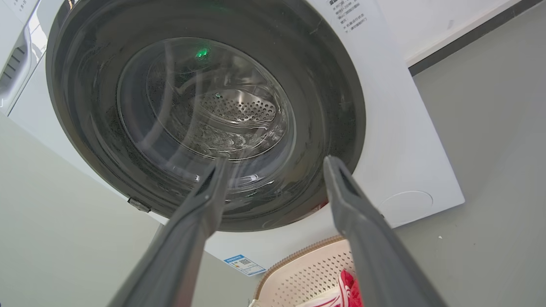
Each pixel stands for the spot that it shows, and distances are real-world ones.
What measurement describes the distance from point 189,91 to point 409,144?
15.47 inches

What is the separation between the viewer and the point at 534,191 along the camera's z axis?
1.508 feet

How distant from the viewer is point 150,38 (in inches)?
12.50

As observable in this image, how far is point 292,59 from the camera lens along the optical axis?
303mm

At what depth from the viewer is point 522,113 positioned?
573 mm

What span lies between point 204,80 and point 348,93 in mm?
236

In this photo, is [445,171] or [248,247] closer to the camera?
[445,171]

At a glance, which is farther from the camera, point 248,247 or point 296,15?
point 248,247

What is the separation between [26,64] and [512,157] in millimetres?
970

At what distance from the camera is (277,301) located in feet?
1.869

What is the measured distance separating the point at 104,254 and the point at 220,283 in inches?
29.84

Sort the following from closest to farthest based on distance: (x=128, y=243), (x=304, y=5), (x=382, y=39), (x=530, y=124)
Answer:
(x=304, y=5)
(x=382, y=39)
(x=530, y=124)
(x=128, y=243)

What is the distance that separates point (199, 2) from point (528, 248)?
65.4 cm

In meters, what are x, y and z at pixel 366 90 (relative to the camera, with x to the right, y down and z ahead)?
(0.137, -0.094, 0.356)

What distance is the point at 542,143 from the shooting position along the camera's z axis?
0.502 m

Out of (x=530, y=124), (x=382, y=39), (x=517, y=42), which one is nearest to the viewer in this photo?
(x=382, y=39)

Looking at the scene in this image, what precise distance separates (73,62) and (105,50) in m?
0.053

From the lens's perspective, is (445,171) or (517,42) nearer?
(445,171)

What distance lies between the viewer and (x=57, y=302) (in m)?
1.070

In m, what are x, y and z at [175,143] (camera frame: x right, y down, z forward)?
(-0.195, -0.020, 0.481)

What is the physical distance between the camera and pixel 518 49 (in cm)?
69.9

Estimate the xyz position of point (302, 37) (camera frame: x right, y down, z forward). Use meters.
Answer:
(0.034, -0.134, 0.276)

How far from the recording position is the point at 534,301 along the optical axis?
36.3 centimetres
